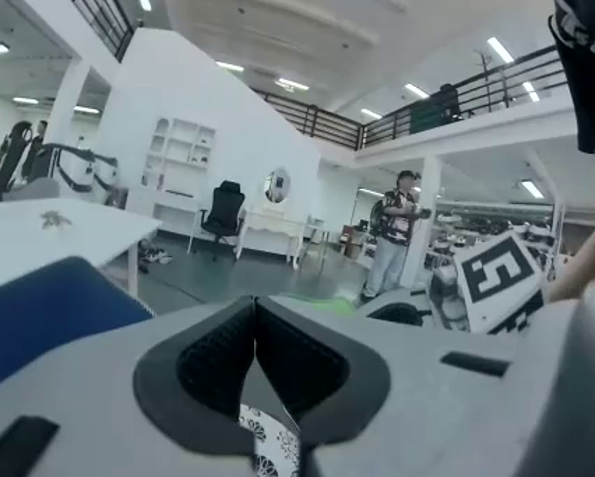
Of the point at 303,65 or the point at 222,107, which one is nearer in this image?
the point at 222,107

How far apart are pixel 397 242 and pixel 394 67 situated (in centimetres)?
472.1

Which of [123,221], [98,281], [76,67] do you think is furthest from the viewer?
[76,67]

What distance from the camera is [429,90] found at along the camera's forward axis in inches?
215.30

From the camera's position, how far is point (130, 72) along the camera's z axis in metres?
2.051

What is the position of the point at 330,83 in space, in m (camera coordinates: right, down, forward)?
(1.468, -5.578, 6.556)

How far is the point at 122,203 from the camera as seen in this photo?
7.197ft

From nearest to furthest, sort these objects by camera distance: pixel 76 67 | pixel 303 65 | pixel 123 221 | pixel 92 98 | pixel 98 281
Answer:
1. pixel 98 281
2. pixel 123 221
3. pixel 76 67
4. pixel 92 98
5. pixel 303 65

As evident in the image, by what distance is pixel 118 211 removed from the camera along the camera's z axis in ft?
2.761

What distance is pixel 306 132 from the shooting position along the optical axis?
4.972m

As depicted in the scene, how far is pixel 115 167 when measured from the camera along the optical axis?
220.1 centimetres

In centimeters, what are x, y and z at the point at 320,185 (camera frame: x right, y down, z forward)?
(75.8, -164.8, 657.1)

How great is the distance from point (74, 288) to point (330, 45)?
24.199 feet

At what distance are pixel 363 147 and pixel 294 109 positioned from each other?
2202 mm

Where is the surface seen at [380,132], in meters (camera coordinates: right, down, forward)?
(2.180, -2.541, 4.833)

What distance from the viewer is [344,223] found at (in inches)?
285.52

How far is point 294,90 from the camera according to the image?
22.599 feet

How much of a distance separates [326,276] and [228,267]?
5.470ft

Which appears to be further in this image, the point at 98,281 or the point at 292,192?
the point at 292,192

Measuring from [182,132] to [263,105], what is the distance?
1.435 metres

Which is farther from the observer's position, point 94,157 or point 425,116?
point 425,116

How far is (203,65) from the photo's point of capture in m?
2.478

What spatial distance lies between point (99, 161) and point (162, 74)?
70.25 inches
